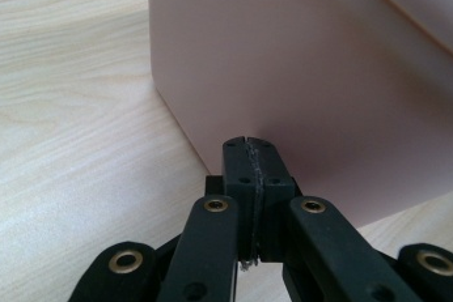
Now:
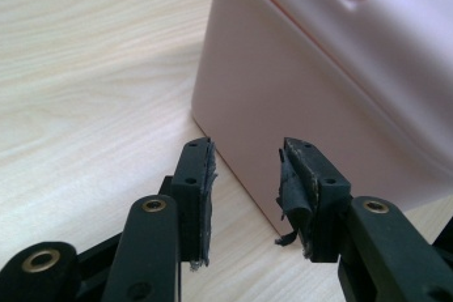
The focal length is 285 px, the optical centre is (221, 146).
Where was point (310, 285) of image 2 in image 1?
out of view
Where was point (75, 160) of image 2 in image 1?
[33, 181]
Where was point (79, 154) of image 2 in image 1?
[39, 174]
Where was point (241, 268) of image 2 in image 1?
out of view
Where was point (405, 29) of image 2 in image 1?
out of view
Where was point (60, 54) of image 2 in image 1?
[34, 44]
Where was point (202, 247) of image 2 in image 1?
on the gripper
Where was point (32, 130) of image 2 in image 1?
out of view
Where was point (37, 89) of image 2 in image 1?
out of view
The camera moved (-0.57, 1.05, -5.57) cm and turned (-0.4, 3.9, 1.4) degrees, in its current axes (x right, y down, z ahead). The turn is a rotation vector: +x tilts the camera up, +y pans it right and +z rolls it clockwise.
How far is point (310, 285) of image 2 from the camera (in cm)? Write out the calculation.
Same point in image 1: out of view, so can't triangulate
Estimated depth ≈ 18.8 cm
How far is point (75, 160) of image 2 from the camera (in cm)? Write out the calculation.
Same point in image 1: (33, 181)
Lens distortion: small
Without the rotation = (33, 181) rotated by (0.4, -3.9, -1.4) degrees = (5, 186)
Disparity in x = 5 - 75 = -70 px
Pixels from centre = 5 - 221 = -216 px
Depth = (focal length × move right - pixels from centre × move ahead) / disparity = (285 × (-0.57) - (-216) × (-5.57)) / (-70) = (-162.45 - 1203.12) / (-70) = -1365.57 / (-70) = 19.5 cm
